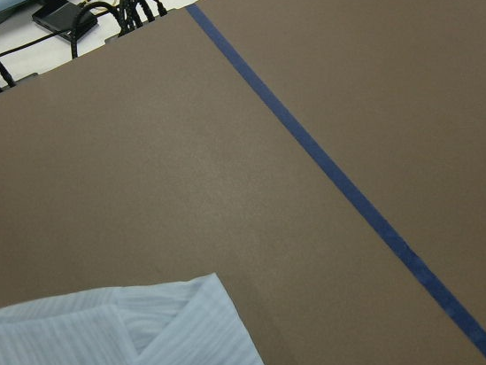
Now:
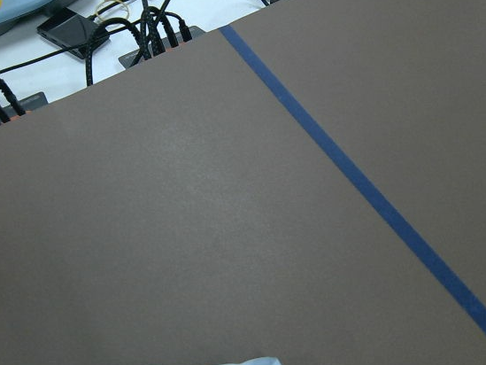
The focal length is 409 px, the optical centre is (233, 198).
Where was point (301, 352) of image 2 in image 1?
[239, 271]
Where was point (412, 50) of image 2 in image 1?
[357, 20]
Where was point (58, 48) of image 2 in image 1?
[50, 32]
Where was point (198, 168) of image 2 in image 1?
[161, 127]
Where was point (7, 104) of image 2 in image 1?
[5, 83]
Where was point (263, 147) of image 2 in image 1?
[218, 108]
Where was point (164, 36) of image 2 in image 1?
[145, 19]
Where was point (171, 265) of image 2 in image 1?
[134, 206]
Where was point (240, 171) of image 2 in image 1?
[197, 128]
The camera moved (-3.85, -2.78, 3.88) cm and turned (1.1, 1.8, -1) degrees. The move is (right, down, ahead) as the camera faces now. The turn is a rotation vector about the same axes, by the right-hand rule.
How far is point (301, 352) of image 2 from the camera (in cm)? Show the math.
In image 1: (239, 271)
Lens distortion: small
With the camera's turn undone = (239, 271) rotated by (-1.1, -1.8, 1) degrees = (225, 279)
Disparity in x = 225 - 301 = -76 px
Pixels from centre = 225 - 233 = -8 px
Depth = (focal length × move right - pixels from centre × move ahead) / disparity = (409 × (-3.85) - (-8) × 3.88) / (-76) = (-1574.65 - (-31.04)) / (-76) = -1543.61 / (-76) = 20.3 cm
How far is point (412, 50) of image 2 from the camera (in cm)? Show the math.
In image 1: (357, 20)
Lens distortion: small
With the camera's turn undone = (357, 20) rotated by (-1.1, -1.8, 1) degrees = (345, 33)
Disparity in x = 345 - 412 = -67 px
Pixels from centre = 345 - 233 = 112 px
Depth = (focal length × move right - pixels from centre × move ahead) / disparity = (409 × (-3.85) - 112 × 3.88) / (-67) = (-1574.65 - 434.56) / (-67) = -2009.21 / (-67) = 30.0 cm
